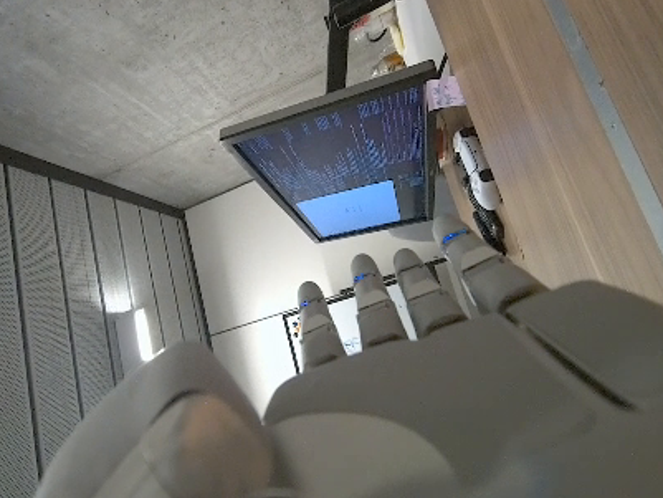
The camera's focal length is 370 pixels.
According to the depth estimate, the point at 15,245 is 4 feet from the camera.
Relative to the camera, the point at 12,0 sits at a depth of 3 feet.
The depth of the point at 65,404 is 4 feet.
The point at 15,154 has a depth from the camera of 5 feet.
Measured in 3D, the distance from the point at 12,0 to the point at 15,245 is 3 feet.
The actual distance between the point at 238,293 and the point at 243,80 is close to 4 feet.
